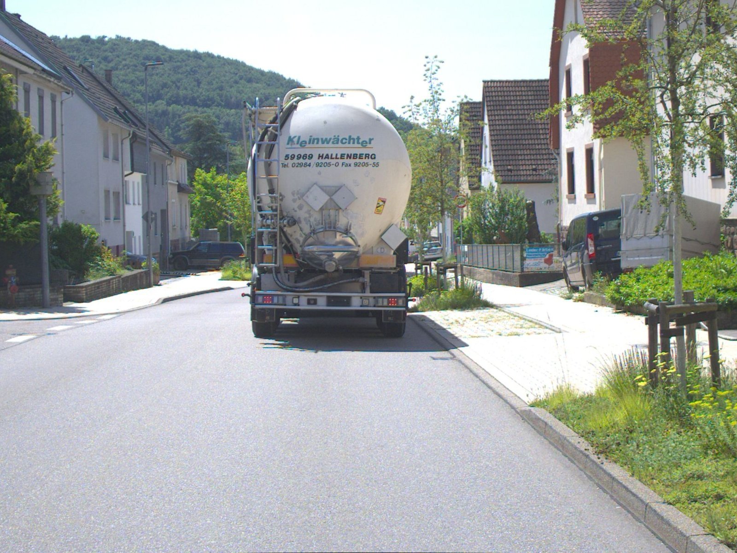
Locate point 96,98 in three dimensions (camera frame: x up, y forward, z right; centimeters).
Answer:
(760, 6785, -1172)

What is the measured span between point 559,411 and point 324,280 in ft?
31.8

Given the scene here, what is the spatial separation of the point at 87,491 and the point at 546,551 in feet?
10.7

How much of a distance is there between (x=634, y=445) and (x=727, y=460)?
737mm

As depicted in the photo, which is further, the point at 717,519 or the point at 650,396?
the point at 650,396

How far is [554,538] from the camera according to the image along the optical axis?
839cm

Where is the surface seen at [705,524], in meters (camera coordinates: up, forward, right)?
(-1.26, 8.13, 1.73)

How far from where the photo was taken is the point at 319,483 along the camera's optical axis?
33.6ft

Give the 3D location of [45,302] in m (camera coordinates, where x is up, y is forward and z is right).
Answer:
(-0.63, 37.99, -7.78)

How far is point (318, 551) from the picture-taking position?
8019 millimetres

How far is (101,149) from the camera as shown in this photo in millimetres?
67934

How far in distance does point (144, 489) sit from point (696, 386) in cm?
443

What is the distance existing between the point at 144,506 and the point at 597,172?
43219 millimetres

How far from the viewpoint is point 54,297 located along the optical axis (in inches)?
1506

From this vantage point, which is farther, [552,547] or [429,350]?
[429,350]

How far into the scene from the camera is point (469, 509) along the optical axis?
938 cm

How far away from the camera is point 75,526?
342 inches

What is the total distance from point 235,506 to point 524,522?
177 centimetres

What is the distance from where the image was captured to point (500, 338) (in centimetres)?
2483

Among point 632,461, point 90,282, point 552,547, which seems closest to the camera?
point 552,547

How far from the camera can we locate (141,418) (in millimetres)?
14179

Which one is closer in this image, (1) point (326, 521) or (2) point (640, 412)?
(1) point (326, 521)

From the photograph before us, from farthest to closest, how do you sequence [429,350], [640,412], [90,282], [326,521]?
[90,282] → [429,350] → [640,412] → [326,521]
